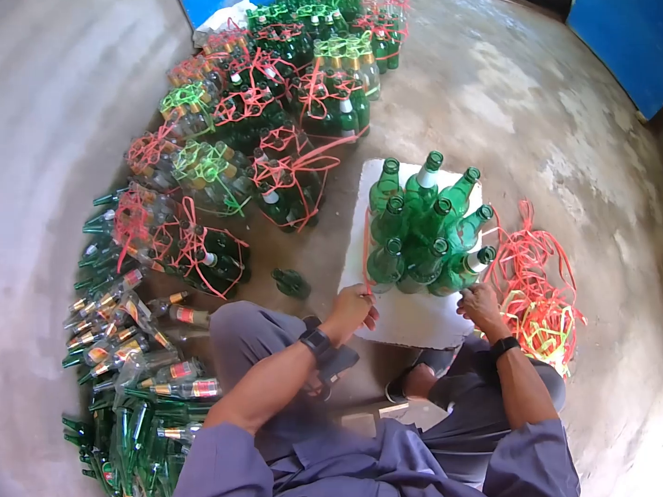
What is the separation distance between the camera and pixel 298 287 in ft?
2.412

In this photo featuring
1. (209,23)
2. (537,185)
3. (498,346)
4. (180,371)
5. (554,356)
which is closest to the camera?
(498,346)

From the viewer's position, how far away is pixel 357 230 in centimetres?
67.2

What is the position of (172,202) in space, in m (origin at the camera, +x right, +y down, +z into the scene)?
(-0.569, -0.162, 0.907)

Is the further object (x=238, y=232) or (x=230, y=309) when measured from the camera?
(x=238, y=232)

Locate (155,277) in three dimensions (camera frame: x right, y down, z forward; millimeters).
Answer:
(-673, 113, 952)

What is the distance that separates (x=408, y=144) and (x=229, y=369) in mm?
944

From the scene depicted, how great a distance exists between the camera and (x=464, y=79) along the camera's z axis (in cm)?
109.4

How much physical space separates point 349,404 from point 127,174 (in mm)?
1301

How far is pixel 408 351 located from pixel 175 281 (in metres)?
0.843

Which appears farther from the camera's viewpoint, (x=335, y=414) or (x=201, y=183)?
(x=201, y=183)

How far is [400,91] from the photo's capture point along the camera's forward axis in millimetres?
1086

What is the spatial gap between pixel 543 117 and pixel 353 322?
1.313 m

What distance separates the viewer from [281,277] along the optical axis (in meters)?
0.651

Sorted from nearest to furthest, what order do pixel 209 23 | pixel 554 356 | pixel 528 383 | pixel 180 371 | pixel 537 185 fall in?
pixel 528 383, pixel 554 356, pixel 180 371, pixel 537 185, pixel 209 23

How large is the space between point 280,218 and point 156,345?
650 mm

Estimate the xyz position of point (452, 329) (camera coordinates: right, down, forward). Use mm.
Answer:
(274, 186, 600)

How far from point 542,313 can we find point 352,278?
0.638m

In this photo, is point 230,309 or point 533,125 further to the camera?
point 533,125

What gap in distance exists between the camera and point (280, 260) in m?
0.930

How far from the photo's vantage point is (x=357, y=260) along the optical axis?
2.104 feet

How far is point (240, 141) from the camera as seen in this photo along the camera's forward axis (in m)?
0.899

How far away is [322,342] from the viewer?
434 mm
